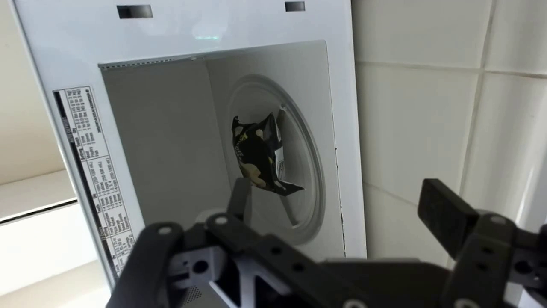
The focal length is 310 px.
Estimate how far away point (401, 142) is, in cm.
35.9
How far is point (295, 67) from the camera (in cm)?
39.2
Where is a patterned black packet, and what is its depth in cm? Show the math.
Position in the image: (256, 154)
Endpoints: (248, 123), (278, 193)
Size in the image = √((278 − 248)² + (193 − 123)²) = 76 px
Physical size ≈ 11.3 cm
Distance = focal length × physical size ÷ size in the image = 310 × 11.3 ÷ 76 = 46.1 cm
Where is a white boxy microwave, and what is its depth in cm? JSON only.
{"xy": [343, 107], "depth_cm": 36.5}
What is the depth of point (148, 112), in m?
0.58
